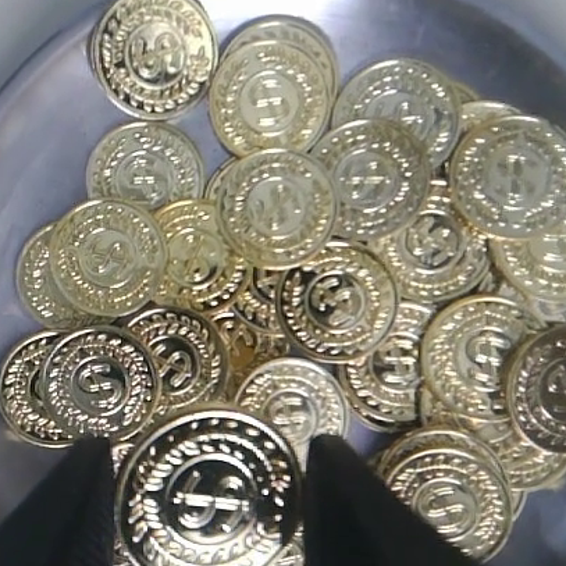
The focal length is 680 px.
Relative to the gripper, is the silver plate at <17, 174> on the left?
Yes.
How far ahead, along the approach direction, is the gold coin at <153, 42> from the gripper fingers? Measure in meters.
0.099 m.
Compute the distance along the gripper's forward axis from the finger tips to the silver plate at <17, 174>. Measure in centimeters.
9.5 cm.
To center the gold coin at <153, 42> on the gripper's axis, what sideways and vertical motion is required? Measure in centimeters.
Left 1.4 cm, up 7.3 cm.
